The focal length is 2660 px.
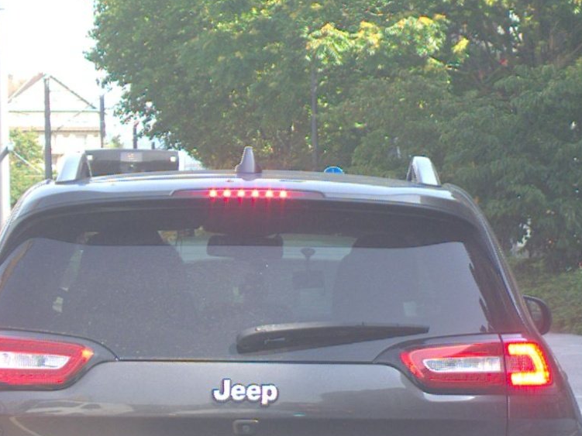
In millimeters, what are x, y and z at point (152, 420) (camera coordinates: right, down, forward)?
(-328, 476, 6289)

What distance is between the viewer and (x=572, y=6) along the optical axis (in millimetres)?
76688

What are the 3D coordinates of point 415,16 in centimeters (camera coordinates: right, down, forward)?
(305, -489, 6515)

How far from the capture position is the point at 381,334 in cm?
642

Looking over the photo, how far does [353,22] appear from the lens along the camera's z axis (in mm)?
61714

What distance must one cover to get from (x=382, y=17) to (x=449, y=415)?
60.1 metres

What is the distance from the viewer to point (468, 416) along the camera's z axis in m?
6.32

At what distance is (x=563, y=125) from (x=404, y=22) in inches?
1211

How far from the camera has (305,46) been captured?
70.9 meters

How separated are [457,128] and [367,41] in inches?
804

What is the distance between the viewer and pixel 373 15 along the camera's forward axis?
249ft

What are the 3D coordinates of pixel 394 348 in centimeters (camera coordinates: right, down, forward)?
(25, 31, 638)

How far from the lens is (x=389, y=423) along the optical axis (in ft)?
20.4

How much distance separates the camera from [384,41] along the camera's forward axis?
62117 mm

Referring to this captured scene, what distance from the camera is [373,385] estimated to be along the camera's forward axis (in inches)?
249
